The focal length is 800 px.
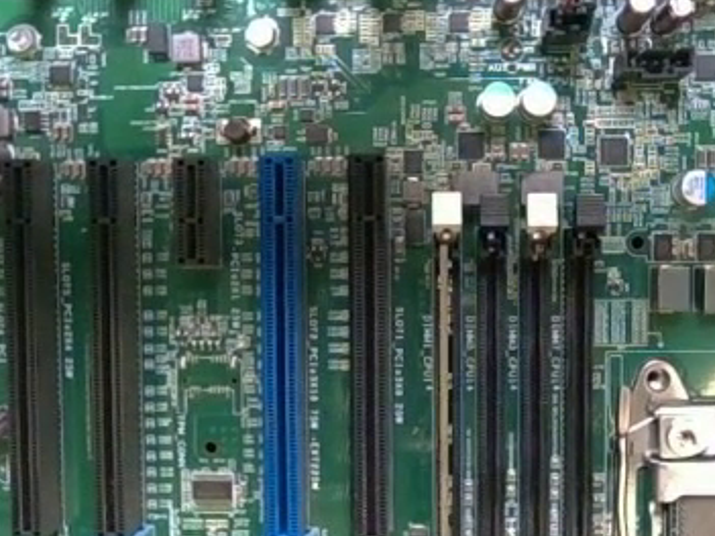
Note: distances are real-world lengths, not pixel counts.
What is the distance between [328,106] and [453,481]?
9.4cm

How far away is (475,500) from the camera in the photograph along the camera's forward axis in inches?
7.44

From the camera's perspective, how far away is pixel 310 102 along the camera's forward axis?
19.4cm

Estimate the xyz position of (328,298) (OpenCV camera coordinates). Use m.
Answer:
(-0.007, 0.007, 0.194)

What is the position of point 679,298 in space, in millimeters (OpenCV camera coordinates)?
(74, 7, 181)

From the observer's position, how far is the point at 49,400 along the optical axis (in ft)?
0.647

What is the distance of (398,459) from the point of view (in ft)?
0.632

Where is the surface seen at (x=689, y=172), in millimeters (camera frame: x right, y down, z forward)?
(75, -22, 178)

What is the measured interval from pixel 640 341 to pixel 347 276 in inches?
2.80

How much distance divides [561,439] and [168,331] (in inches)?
3.87

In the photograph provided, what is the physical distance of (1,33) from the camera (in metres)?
0.201

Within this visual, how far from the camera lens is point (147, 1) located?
0.198 metres

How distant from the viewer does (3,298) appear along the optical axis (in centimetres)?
20.1

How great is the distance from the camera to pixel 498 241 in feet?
0.574

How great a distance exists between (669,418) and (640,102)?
74 millimetres

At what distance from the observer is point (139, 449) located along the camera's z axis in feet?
0.651

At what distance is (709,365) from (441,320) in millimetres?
65

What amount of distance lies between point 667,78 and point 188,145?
0.113m
